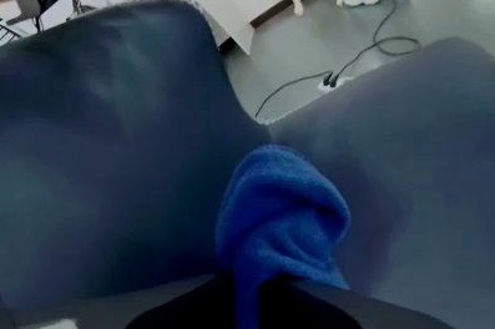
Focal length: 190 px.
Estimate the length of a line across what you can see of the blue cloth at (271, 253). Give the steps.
Real size: about 5.3 cm
Edges: (216, 250), (332, 257)
Size in the image = sqrt((332 - 216)^2 + (257 - 250)^2) = 116 px
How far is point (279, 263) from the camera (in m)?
0.071
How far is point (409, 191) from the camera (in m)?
0.163
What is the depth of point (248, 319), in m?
0.079
